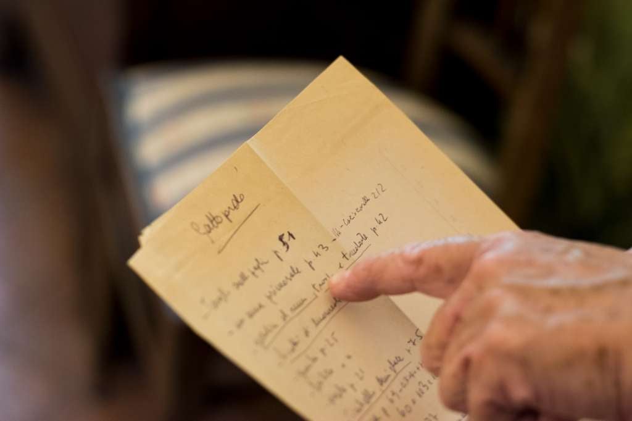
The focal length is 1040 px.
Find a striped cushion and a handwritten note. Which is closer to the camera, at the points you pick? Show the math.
Striped cushion: pixel (232, 113), depth ≈ 117.4 cm
Handwritten note: pixel (310, 238), depth ≈ 61.6 cm
Compare the depths: 61.6 < 117.4
Closer: handwritten note
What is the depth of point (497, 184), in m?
1.182
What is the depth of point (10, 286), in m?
1.559
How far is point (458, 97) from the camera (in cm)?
141.0
